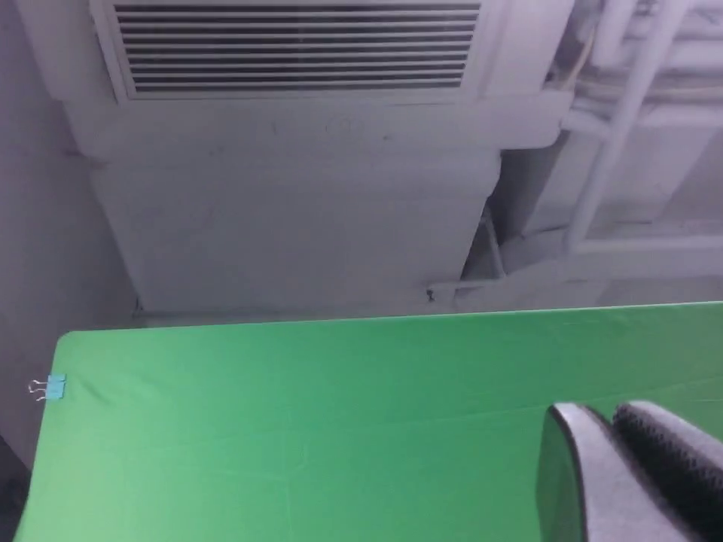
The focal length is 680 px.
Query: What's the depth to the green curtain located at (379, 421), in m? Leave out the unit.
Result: 0.622
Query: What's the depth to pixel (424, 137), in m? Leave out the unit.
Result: 1.098
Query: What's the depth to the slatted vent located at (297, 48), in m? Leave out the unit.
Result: 0.945
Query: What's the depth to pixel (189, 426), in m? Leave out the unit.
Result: 0.593
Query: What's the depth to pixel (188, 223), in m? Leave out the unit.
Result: 1.199
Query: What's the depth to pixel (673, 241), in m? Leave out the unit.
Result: 1.367
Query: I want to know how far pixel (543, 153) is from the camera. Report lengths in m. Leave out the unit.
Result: 1.216
